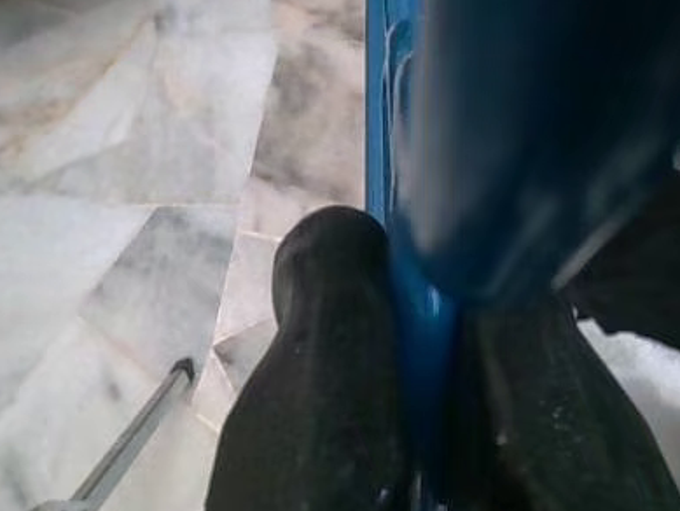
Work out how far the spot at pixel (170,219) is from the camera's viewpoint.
102.4 cm

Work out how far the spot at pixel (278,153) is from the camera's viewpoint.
102.7 cm

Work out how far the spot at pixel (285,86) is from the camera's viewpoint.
107.1 cm

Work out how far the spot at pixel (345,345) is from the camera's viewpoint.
7.1 cm

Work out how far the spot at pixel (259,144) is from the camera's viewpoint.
104.0 cm

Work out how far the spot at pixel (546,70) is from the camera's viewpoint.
6.4 cm

